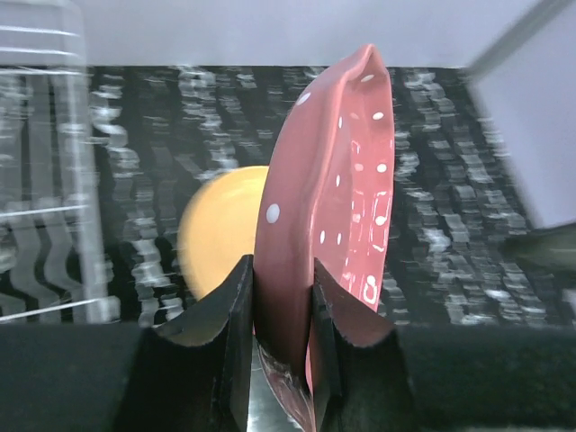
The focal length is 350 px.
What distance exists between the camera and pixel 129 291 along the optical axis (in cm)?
41.0

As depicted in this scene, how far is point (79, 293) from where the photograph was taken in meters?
0.39

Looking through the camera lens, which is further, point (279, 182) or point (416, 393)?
point (279, 182)

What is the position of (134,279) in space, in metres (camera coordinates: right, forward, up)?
(-0.185, 0.417, -0.072)

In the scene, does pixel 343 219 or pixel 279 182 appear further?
pixel 343 219

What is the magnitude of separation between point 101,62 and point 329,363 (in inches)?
22.17

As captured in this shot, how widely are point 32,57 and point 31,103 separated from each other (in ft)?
0.19

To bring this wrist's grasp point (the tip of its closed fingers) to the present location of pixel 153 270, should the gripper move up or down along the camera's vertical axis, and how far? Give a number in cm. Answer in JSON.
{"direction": "down", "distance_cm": 4.3}

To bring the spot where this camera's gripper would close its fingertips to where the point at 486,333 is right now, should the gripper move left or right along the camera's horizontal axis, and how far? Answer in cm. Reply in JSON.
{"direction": "right", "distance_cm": 2.1}

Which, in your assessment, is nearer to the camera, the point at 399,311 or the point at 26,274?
the point at 26,274

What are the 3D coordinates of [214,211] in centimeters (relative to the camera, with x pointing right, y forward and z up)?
(-8.4, 39.5, 0.9)

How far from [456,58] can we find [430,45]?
0.345 ft

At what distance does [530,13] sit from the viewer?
0.65 metres

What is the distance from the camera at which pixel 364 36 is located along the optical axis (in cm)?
59.2

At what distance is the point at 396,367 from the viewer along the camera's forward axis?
38 mm

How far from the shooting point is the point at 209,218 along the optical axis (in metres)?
0.39

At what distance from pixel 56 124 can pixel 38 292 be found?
0.21 meters

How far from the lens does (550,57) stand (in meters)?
0.64

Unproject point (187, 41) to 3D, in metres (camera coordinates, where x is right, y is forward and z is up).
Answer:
(-0.146, 0.499, 0.254)

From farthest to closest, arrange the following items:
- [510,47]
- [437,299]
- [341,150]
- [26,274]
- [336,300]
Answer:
[510,47]
[437,299]
[26,274]
[341,150]
[336,300]

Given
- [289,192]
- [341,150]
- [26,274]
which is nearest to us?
[289,192]

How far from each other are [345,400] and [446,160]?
67.1 centimetres

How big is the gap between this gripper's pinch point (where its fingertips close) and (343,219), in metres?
0.09

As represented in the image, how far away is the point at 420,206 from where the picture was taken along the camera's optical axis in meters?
0.60

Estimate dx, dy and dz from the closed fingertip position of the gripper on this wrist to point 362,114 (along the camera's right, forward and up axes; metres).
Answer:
(0.049, 0.075, 0.086)

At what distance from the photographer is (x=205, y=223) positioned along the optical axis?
0.39m

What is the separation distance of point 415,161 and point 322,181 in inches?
22.28
